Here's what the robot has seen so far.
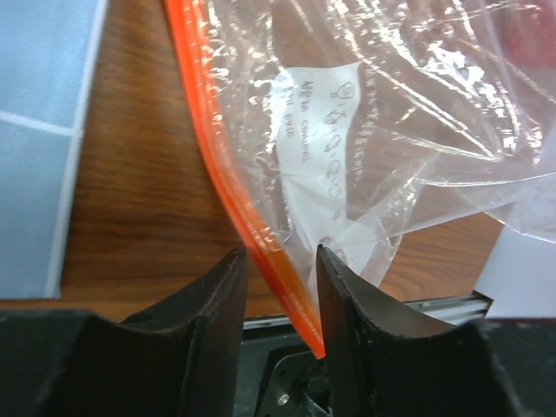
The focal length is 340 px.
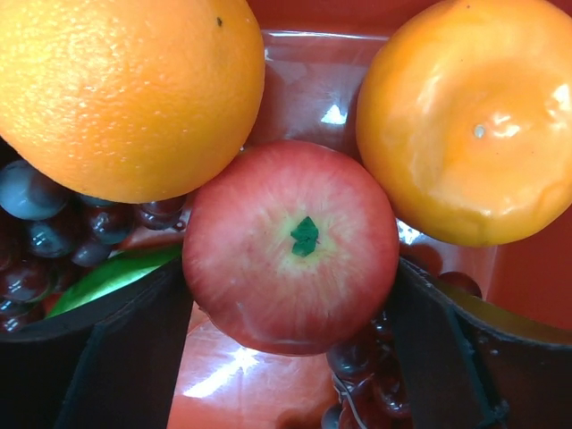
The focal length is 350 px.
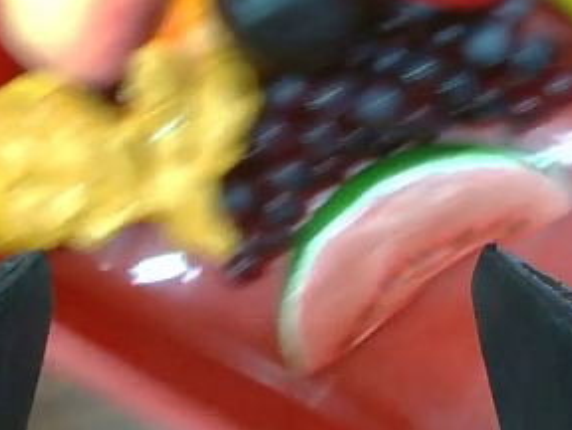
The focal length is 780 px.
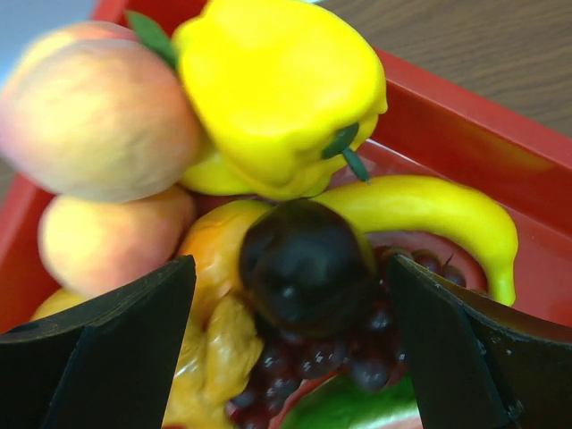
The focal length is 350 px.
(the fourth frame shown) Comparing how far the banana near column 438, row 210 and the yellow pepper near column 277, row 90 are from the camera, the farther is the banana.
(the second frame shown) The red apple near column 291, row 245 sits 10.2 cm from the camera.
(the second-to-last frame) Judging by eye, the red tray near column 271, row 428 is 34.4 cm from the camera.
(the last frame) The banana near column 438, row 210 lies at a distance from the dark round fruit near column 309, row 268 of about 9.9 cm.
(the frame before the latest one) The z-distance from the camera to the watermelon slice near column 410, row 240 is 35.4 cm.
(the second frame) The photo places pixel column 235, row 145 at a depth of 10.0 cm.
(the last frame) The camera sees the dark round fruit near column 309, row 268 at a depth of 14.0 cm.
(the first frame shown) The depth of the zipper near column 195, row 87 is 13.2 cm.
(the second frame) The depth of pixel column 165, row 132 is 8.1 cm.
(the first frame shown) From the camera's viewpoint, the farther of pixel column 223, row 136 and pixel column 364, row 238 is pixel column 364, row 238.
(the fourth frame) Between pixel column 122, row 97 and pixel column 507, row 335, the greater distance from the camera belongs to pixel column 122, row 97.
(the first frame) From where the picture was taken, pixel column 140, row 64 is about 13.3 cm away.
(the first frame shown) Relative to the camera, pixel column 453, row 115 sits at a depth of 25.2 cm.
